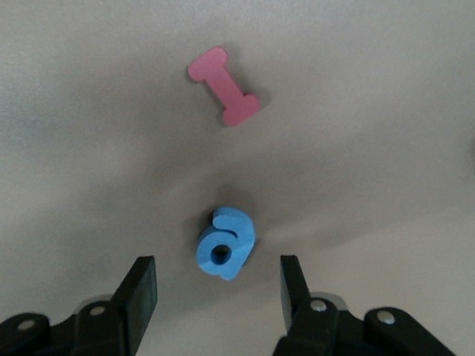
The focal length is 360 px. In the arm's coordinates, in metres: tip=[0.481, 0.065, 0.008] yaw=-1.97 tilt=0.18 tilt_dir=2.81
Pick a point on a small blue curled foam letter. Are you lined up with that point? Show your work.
Small blue curled foam letter: pixel (225, 245)
Where the gripper would land: (217, 264)
Error right in the image ~ 0.004 m
Error up in the image ~ 0.007 m
Image right, in the arm's axes = (cos(yaw), sin(yaw)) = (cos(-1.97), sin(-1.97)) = (-0.389, -0.921)
Image up, in the arm's axes = (-sin(yaw), cos(yaw)) = (0.921, -0.389)
Move = error right * image right + error up * image up = 0.004 * (-0.389, -0.921) + 0.007 * (0.921, -0.389) = (0.005, -0.006) m
Goal = tip + move = (0.481, 0.065) + (0.005, -0.006) = (0.486, 0.059) m
Length of the move = sqrt(0.005**2 + (-0.006)**2) = 0.008 m
Lined up (within 0.02 m)? 0.008 < 0.02, so yes
